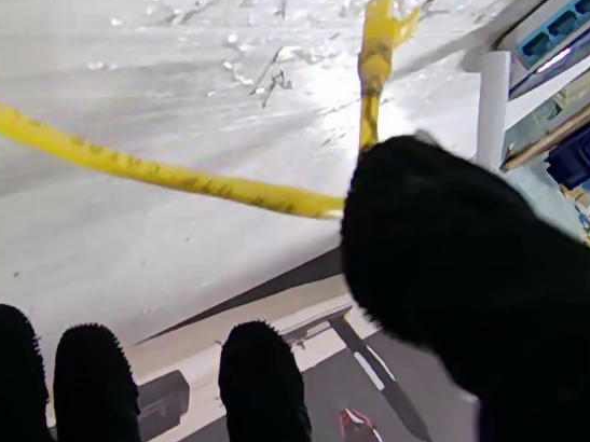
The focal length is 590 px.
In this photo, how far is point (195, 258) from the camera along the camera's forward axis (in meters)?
0.370

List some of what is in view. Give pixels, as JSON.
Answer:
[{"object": "free plug", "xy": [378, 25]}]

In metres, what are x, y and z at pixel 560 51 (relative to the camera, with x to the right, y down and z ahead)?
(0.138, -0.090, 0.365)

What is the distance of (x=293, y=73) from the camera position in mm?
221

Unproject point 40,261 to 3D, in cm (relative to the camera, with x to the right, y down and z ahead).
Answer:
(-9.8, 1.5, 21.3)

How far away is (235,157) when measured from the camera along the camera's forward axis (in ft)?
0.847

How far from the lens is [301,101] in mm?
252

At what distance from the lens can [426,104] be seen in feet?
1.291

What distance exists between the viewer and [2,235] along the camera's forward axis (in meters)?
0.177

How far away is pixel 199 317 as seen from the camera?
0.614 m

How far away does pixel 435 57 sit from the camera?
0.322 meters

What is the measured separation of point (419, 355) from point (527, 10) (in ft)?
2.025

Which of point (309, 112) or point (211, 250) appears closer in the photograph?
point (309, 112)

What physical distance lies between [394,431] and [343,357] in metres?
0.107

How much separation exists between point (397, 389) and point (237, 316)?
260 mm

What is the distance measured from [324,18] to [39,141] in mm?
99

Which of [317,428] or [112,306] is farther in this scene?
[317,428]

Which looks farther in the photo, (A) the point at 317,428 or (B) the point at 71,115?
(A) the point at 317,428
